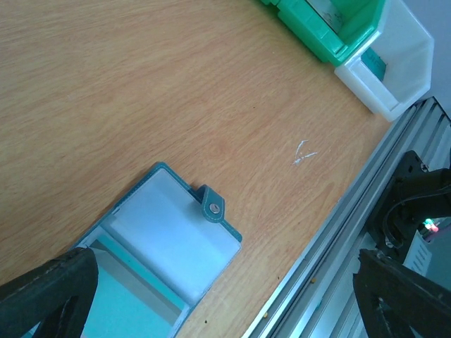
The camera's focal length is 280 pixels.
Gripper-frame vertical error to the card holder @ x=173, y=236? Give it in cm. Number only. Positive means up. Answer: -7.2
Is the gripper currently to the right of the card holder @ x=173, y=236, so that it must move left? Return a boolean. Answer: true
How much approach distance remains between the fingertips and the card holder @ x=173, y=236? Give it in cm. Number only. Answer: 10.0
